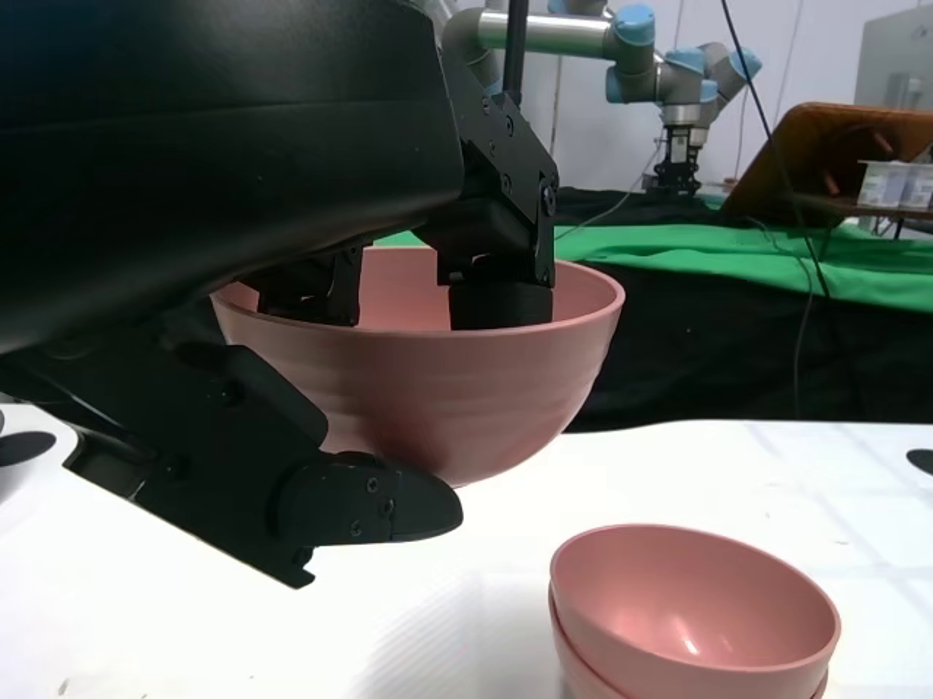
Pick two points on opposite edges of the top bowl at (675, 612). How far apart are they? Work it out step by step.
Physical span ≈ 11.6 cm
Edge pixels: (557, 612), (836, 612)
Apparent span = 836 - 557 = 279 px
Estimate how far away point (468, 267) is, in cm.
14.1
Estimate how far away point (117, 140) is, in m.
0.054
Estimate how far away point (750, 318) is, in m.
0.834
